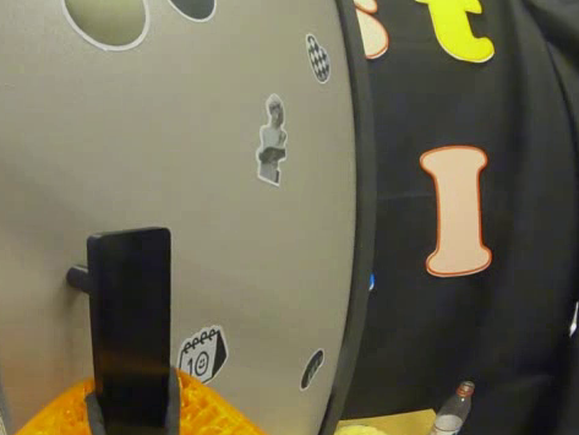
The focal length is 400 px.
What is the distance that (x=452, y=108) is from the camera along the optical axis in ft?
2.507

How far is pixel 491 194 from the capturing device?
0.774 meters

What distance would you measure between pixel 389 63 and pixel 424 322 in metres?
0.591

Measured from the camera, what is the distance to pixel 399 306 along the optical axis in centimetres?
77.7

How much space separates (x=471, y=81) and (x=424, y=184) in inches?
11.40

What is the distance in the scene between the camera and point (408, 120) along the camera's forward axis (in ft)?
2.491

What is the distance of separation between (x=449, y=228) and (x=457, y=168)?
0.440 ft

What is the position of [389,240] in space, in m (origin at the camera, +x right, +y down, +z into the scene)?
(0.198, 0.050, 0.768)

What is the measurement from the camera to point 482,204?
773 millimetres

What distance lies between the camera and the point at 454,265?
0.777m

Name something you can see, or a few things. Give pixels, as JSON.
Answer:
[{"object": "shoe cabinet door", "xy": [167, 153]}]

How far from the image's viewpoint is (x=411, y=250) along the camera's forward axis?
77.1 cm

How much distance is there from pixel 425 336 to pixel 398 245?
0.756 feet

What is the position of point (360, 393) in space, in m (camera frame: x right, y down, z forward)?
(0.182, 0.422, 0.787)

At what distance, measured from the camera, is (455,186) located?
0.769 metres
